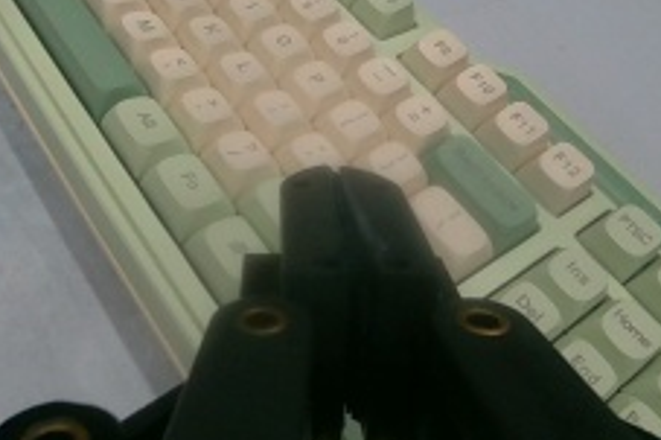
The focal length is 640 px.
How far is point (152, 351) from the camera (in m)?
0.168
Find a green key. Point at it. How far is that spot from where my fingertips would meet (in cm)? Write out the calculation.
Where the fingertips would meet: at (334, 240), depth ~ 11.2 cm
Green key: at (458, 164), depth ~ 18.7 cm
Forward = object depth - fingertip depth = 18.7 - 11.2 = 7.5 cm
Right of the fingertips ~ 4.3 cm
Down from the fingertips ~ -1.8 cm
Straight-line distance = sqrt(forward**2 + right**2 + down**2) = sqrt(7.5**2 + 4.3**2 + (-1.8)**2) = 8.8 cm
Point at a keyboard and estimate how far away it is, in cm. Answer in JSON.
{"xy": [214, 50], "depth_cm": 20.0}
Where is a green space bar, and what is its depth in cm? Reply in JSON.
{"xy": [91, 59], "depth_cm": 18.7}
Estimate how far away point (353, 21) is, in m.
0.225
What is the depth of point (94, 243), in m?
0.183
